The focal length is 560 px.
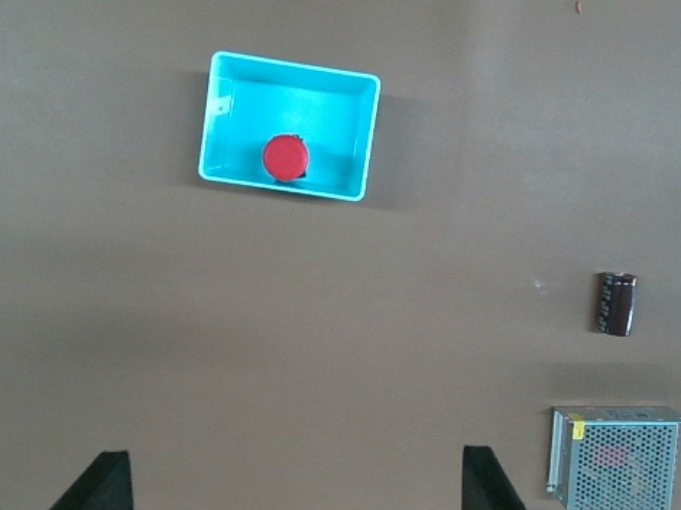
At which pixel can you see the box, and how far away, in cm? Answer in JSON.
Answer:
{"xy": [352, 130], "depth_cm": 54.4}

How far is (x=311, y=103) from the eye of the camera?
0.54 m

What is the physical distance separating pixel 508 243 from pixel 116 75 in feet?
1.36

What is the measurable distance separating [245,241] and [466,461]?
0.43 metres

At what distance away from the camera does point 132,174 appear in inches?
21.29

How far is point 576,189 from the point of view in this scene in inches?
22.13

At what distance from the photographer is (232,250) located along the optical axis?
0.56 metres

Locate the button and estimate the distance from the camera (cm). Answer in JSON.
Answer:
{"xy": [285, 158], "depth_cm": 46.6}

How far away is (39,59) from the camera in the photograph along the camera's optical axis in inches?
20.57

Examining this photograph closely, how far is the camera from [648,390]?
1.951 feet

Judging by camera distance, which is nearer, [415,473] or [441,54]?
[441,54]

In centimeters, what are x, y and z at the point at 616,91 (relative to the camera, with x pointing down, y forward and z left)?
(-16.1, 55.1, -27.3)

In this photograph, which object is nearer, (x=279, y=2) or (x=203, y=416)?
(x=279, y=2)

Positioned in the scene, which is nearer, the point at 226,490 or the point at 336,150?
the point at 336,150

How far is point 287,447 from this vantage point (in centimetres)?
58.5

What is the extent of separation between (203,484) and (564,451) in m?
0.38

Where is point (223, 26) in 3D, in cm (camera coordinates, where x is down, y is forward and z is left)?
(-21.7, 52.6, 11.1)

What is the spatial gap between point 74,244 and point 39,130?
0.11 m

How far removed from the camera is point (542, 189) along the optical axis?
561mm
